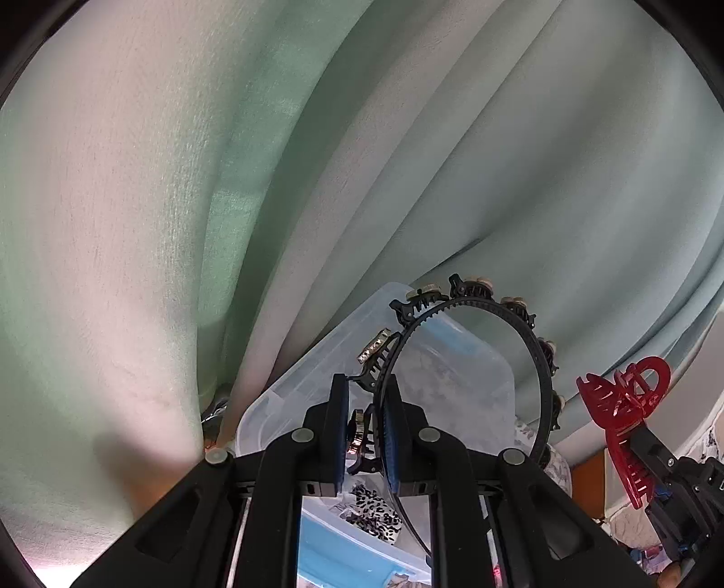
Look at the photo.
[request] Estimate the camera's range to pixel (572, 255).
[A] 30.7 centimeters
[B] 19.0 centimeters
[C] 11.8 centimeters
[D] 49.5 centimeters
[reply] A
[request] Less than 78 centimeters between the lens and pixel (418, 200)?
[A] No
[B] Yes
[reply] B
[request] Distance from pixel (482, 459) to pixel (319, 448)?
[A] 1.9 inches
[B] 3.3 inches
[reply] A
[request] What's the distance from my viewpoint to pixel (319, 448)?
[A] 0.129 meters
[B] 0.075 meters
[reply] B
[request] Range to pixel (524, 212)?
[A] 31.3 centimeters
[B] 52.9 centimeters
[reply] A
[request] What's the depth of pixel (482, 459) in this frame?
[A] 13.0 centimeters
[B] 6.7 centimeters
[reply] B
